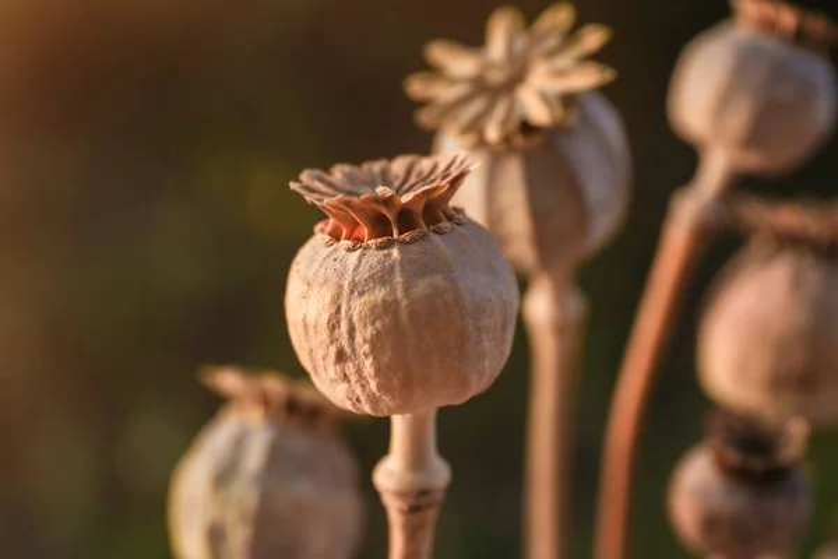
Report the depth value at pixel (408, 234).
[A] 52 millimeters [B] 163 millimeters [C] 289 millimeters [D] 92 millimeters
C

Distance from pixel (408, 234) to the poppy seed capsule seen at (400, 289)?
10 millimeters

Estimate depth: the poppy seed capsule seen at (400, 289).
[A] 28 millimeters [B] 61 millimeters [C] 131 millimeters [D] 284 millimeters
D

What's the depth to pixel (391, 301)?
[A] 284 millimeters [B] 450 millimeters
A

